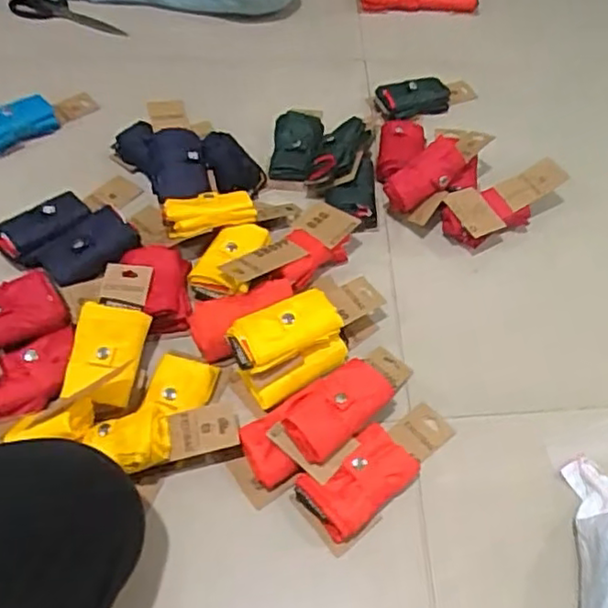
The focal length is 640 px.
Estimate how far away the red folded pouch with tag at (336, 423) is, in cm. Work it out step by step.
Edge pixels: (254, 476), (407, 365)
Actual size ≈ 17.9 cm
Size in the image = √((407 - 254)² + (476 - 365)²) = 189 px
Distance = focal length · actual size / size in the image = 640 · 17.9 / 189 = 60.6 cm
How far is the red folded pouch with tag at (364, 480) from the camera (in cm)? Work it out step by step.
Edge pixels: (429, 406), (311, 525)
Actual size ≈ 15.3 cm
Size in the image = √((429 - 311)² + (525 - 406)²) = 168 px
Distance = focal length · actual size / size in the image = 640 · 15.3 / 168 = 58.3 cm
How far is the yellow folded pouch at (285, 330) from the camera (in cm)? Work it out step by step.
Edge pixels: (234, 352), (336, 308)
Actual size ≈ 10.9 cm
Size in the image = √((336 - 234)² + (352 - 308)²) = 111 px
Distance = focal length · actual size / size in the image = 640 · 10.9 / 111 = 62.8 cm
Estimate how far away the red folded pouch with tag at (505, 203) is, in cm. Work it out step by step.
Edge pixels: (441, 225), (568, 178)
Actual size ≈ 16.5 cm
Size in the image = √((568 - 441)² + (225 - 178)²) = 135 px
Distance = focal length · actual size / size in the image = 640 · 16.5 / 135 = 78.2 cm
